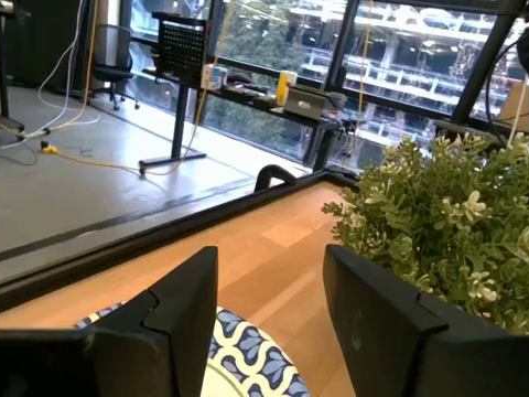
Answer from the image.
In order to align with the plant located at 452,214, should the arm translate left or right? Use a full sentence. With respect to the fingers, the plant located at 452,214 is located on the right.
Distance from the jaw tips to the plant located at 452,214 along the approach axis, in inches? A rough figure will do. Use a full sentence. Projected onto the approach axis, the distance from the fingertips to the plant located at 452,214 comes to 5 in.
